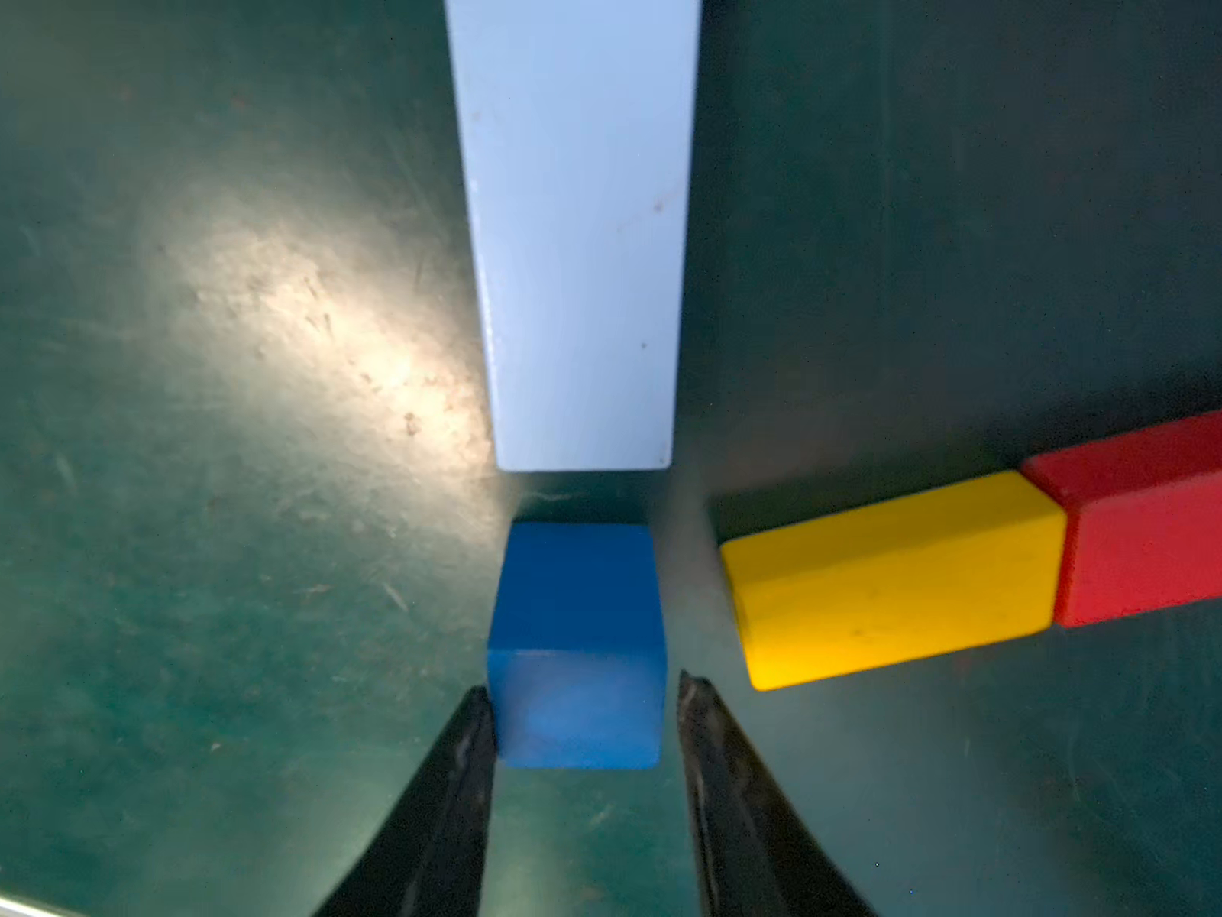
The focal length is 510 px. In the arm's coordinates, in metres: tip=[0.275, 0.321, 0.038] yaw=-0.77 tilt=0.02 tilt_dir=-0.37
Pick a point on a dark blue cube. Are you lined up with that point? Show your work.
Dark blue cube: pixel (577, 605)
Where the gripper would land: (601, 745)
Gap right in the picture ≈ -0.005 m
Gap up in the picture ≈ 0.027 m
Picture right, in the arm's axes = (cos(yaw), sin(yaw)) = (cos(-0.77), sin(-0.77)) = (0.718, -0.696)
Picture up, in the arm's axes = (-sin(yaw), cos(yaw)) = (0.696, 0.718)
Move = gap right × picture right + gap up × picture up = -0.005 × (0.718, -0.696) + 0.027 × (0.696, 0.718) = (0.015, 0.023) m
New position = tip + move = (0.275, 0.321) + (0.015, 0.023) = (0.290, 0.344) m
Length of the move = √(0.015² + 0.023²) = 0.027 m
Lined up (within 0.02 m)? 0.027 ≥ 0.02, so no
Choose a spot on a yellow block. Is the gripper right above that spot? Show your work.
Yellow block: pixel (894, 571)
Where the gripper would land: (601, 745)
Gap right in the picture ≈ 0.053 m
Gap up in the picture ≈ 0.028 m
Picture right, in the arm's axes = (cos(yaw), sin(yaw)) = (cos(-0.77), sin(-0.77)) = (0.718, -0.696)
Picture up, in the arm's axes = (-sin(yaw), cos(yaw)) = (0.696, 0.718)
Move = gap right × picture right + gap up × picture up = 0.053 × (0.718, -0.696) + 0.028 × (0.696, 0.718) = (0.058, -0.017) m
New position = tip + move = (0.275, 0.321) + (0.058, -0.017) = (0.333, 0.304) m
Length of the move = √(0.058² + (-0.017)²) = 0.060 m
Lined up (within 0.02 m)? 0.060 ≥ 0.02, so no
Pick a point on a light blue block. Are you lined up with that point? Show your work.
Light blue block: pixel (577, 238)
Where the gripper would land: (601, 745)
Gap right in the picture ≈ -0.004 m
Gap up in the picture ≈ 0.081 m
Picture right, in the arm's axes = (cos(yaw), sin(yaw)) = (cos(-0.77), sin(-0.77)) = (0.718, -0.696)
Picture up, in the arm's axes = (-sin(yaw), cos(yaw)) = (0.696, 0.718)
Move = gap right × picture right + gap up × picture up = -0.004 × (0.718, -0.696) + 0.081 × (0.696, 0.718) = (0.054, 0.061) m
New position = tip + move = (0.275, 0.321) + (0.054, 0.061) = (0.329, 0.382) m
Length of the move = √(0.054² + 0.061²) = 0.081 m
Lined up (within 0.02 m)? 0.081 ≥ 0.02, so no
